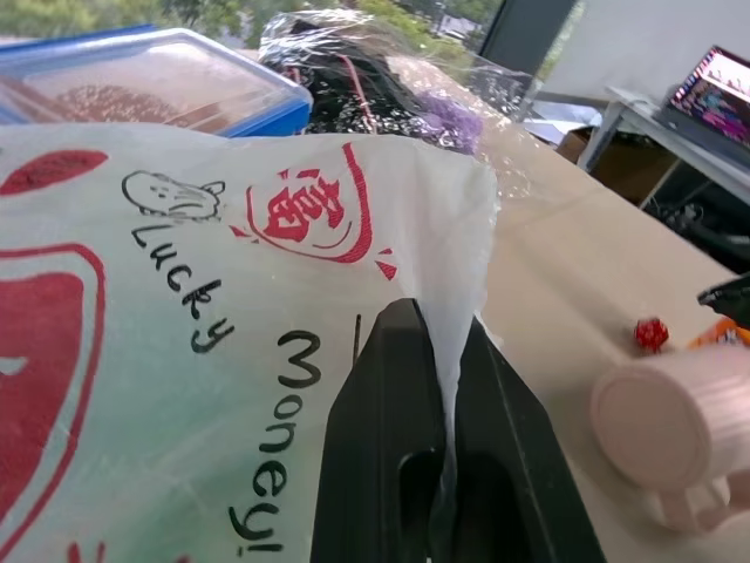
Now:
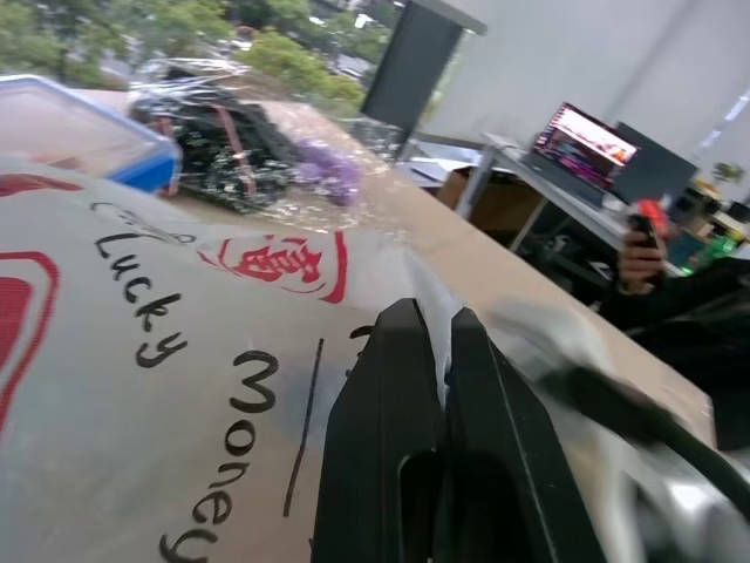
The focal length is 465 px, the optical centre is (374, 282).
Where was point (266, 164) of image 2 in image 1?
[391, 114]
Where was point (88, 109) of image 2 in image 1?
[230, 59]
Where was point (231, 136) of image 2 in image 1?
[357, 85]
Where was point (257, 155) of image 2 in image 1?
[383, 104]
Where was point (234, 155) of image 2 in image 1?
[361, 104]
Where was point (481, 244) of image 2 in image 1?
[612, 203]
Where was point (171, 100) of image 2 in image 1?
[300, 51]
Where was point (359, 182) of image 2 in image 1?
[480, 135]
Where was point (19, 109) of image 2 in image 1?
[172, 60]
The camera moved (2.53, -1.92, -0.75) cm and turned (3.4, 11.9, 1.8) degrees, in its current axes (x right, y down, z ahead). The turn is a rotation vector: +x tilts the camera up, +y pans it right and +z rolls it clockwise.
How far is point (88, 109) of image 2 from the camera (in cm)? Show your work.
In image 1: (230, 59)
Lens distortion: small
Without the rotation = (230, 59) rotated by (-3.4, -11.9, -1.8) degrees = (114, 80)
Disparity in y = 80 - 109 = -29 px
Pixels from centre = 80 - 282 = -202 px
Depth = (focal length * move down - pixels from centre * move ahead) / disparity = (465 * (-1.92) - (-202) * (-0.75)) / (-29) = (-892.8 - 151.5) / (-29) = -1044.3 / (-29) = 36.0 cm
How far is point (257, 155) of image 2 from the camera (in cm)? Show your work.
In image 1: (383, 104)
Lens distortion: small
Without the rotation = (383, 104) rotated by (-3.4, -11.9, -1.8) degrees = (281, 133)
Disparity in x = 281 - 257 = 24 px
Pixels from centre = 281 - 374 = -93 px
Depth = (focal length * move right - pixels from centre * move ahead) / disparity = (465 * 2.53 - (-93) * (-0.75)) / 24 = (1176.45 - 69.75) / 24 = 1106.7 / 24 = 46.1 cm
